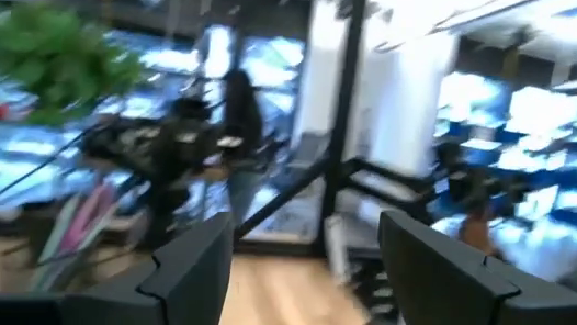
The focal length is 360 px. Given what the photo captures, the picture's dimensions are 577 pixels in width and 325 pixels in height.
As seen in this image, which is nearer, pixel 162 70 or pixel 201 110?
pixel 201 110

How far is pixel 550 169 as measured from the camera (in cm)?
461.2

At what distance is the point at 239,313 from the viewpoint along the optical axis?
1.772 ft

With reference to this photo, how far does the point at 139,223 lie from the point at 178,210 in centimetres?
10.1

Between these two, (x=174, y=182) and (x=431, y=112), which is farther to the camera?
(x=431, y=112)

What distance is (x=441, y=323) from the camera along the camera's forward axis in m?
0.075

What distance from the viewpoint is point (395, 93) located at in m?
4.362

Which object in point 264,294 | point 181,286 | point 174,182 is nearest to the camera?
point 181,286

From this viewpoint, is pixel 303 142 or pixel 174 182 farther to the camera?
pixel 303 142

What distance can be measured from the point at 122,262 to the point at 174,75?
3652 mm

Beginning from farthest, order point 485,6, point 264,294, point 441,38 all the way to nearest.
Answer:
point 441,38 > point 485,6 > point 264,294

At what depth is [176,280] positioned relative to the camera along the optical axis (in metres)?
0.063

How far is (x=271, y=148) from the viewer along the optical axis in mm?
2168

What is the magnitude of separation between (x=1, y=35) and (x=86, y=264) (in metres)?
0.327

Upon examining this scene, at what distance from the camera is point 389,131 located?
4.408 meters

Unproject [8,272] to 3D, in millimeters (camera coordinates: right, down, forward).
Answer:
(-448, 176, 544)

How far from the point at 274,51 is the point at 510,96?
2.984m

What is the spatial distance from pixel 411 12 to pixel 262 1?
1728mm

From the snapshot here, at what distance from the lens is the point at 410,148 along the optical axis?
4436 mm

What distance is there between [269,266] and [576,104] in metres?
5.371

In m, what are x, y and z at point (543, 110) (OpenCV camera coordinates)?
(3.209, -0.656, 4.553)

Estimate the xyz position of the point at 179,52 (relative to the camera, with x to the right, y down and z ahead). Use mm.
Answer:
(-1226, -1234, 3943)

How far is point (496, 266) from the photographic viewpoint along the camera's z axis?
71 millimetres
